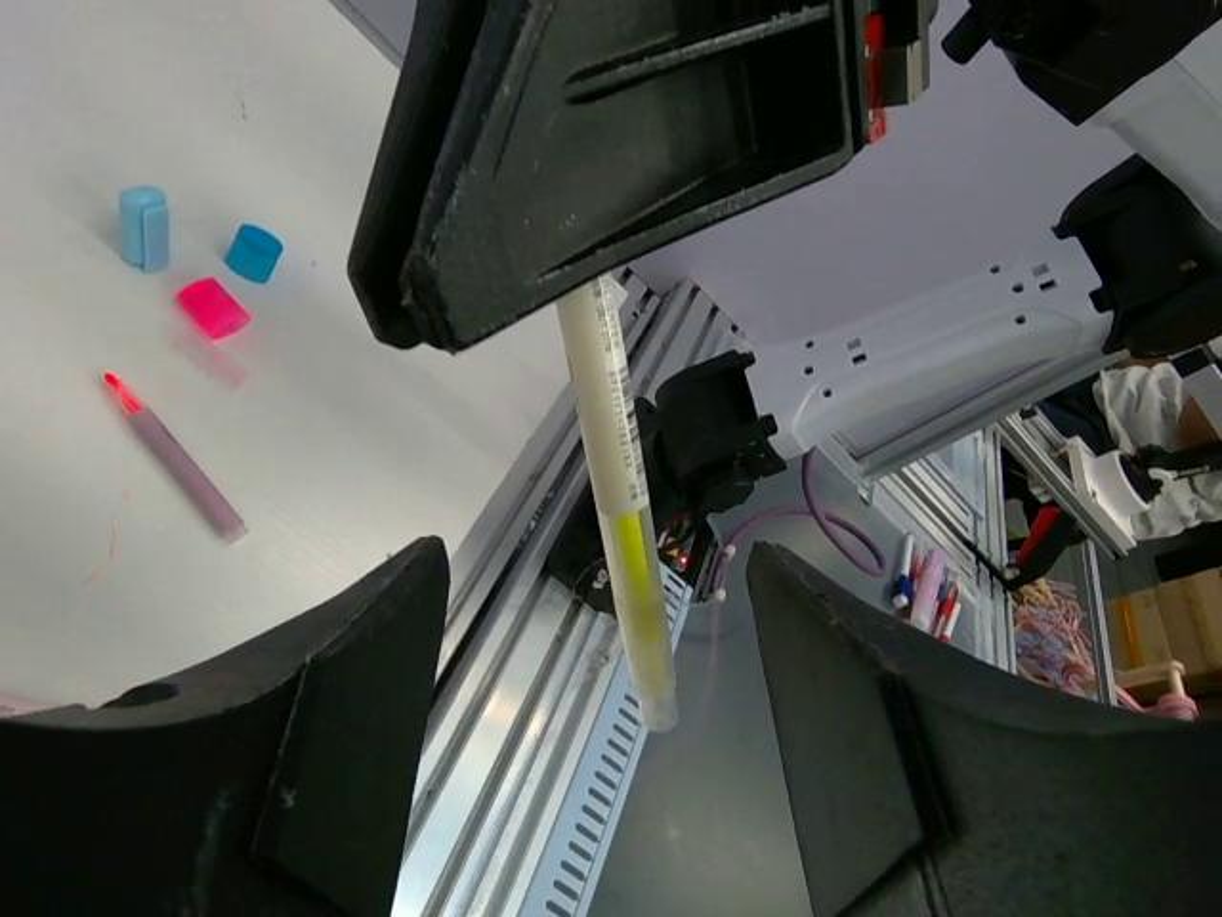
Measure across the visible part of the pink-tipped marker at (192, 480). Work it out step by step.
Actual span: about 10.5 cm
Edges: (106, 375), (239, 538)
Apparent span = sqrt((239 - 106)^2 + (538 - 375)^2) = 210 px
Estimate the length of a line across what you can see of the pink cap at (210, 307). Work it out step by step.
Actual span: about 3.5 cm
Edges: (189, 284), (234, 332)
Apparent span = sqrt((234 - 189)^2 + (332 - 284)^2) = 66 px
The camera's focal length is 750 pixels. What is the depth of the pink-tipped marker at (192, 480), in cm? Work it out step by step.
Distance from the camera = focal length * actual span / apparent span = 750 * 10.5 / 210 = 37.5 cm
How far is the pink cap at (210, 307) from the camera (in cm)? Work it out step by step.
Distance from the camera = focal length * actual span / apparent span = 750 * 3.5 / 66 = 39.8 cm
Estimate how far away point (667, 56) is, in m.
0.10
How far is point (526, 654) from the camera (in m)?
0.46
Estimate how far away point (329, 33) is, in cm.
60.4
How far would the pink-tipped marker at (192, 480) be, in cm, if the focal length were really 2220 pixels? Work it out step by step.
Distance from the camera = focal length * actual span / apparent span = 2220 * 10.5 / 210 = 111.0 cm
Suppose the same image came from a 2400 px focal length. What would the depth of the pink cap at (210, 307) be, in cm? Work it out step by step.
Distance from the camera = focal length * actual span / apparent span = 2400 * 3.5 / 66 = 127.3 cm
